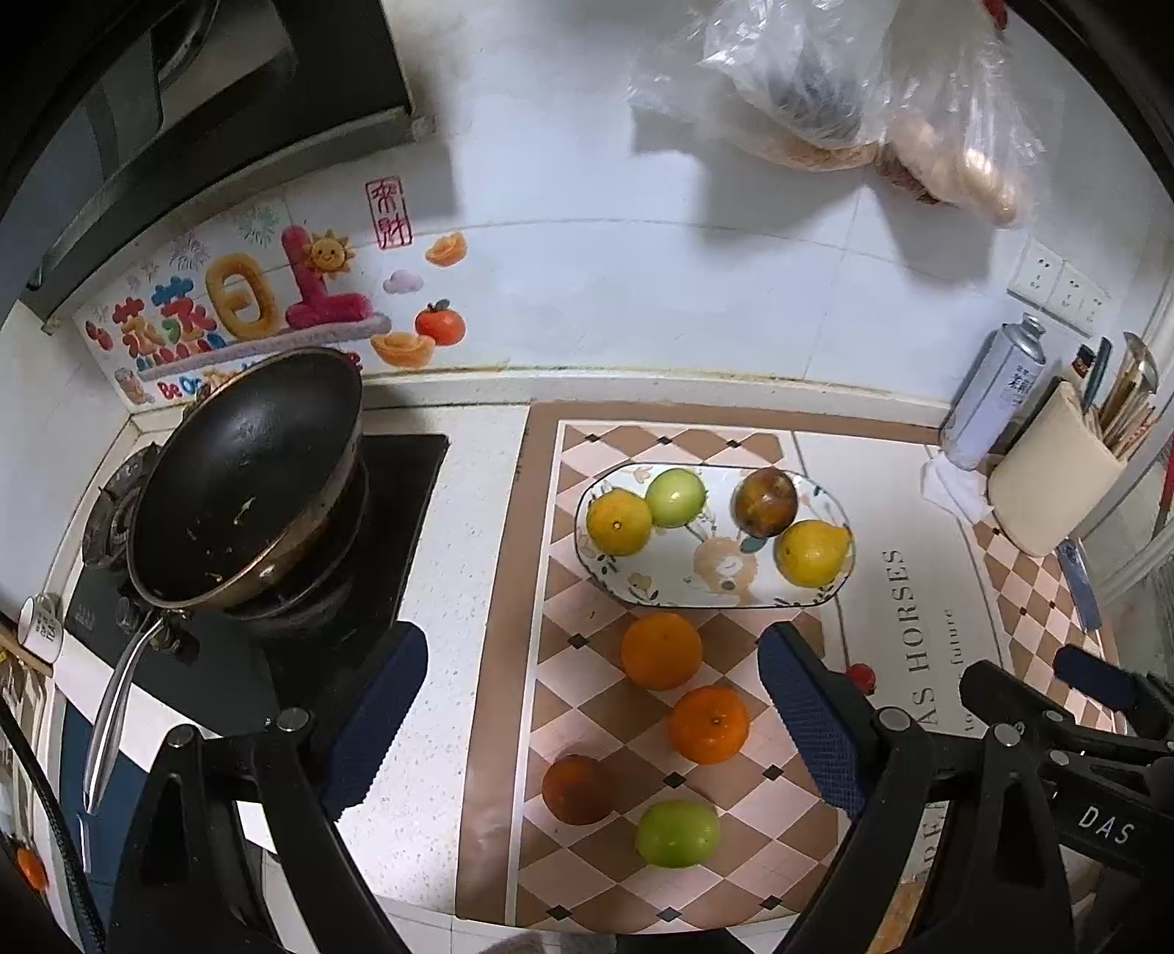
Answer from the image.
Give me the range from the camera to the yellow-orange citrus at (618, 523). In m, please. Roughly 0.371m.
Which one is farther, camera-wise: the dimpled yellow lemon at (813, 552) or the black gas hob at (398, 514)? Looks like the black gas hob.
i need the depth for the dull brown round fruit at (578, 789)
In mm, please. Close to 256mm.
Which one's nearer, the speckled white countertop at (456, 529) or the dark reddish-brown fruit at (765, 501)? That would be the dark reddish-brown fruit.
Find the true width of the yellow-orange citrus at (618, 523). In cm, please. It's about 5.7cm across.
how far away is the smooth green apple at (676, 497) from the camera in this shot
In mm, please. 397mm.
